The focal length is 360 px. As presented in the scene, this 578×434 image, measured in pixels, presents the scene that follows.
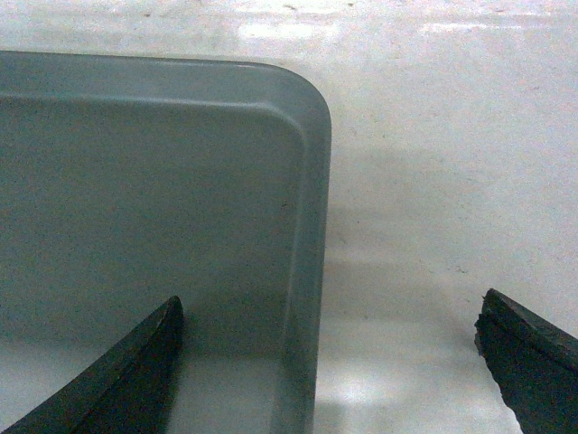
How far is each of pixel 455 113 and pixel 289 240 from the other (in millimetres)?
100

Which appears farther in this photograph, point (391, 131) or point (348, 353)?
point (391, 131)

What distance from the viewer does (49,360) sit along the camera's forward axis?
0.098 m

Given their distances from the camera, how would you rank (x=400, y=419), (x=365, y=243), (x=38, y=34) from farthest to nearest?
(x=38, y=34) > (x=365, y=243) > (x=400, y=419)

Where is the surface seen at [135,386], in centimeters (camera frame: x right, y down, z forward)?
(-3.3, 3.4, 7.5)

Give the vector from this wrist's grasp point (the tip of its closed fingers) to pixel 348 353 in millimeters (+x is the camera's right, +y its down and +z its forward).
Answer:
(6, 14, 1)

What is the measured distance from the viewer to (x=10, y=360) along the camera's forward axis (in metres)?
0.098

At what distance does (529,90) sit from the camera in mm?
166

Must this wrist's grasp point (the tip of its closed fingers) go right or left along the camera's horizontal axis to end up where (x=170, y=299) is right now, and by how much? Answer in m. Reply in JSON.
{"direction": "left", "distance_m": 0.040}

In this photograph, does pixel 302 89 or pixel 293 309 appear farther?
pixel 302 89

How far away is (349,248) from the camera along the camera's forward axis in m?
0.121

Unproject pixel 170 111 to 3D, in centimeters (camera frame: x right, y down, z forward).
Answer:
(-5.4, -4.8, 15.5)

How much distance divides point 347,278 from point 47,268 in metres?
0.095

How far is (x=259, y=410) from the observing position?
0.090m

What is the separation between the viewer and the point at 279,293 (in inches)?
4.25

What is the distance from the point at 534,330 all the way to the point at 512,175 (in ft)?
0.254

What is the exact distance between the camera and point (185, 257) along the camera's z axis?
0.379 feet

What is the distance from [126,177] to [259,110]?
0.060m

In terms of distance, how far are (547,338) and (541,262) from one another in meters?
0.047

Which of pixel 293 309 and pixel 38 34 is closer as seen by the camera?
pixel 293 309

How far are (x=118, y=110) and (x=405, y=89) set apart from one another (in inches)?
5.12

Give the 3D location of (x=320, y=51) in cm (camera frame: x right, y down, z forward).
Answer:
(1.2, -8.9, 18.5)

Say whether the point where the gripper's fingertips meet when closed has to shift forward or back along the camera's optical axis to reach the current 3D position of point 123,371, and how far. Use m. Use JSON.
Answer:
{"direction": "back", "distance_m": 0.030}

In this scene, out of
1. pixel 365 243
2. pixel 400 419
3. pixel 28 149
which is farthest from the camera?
pixel 28 149

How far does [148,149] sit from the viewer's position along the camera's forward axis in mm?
143

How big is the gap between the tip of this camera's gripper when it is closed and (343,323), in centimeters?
1.0

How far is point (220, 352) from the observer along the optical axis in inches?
3.84
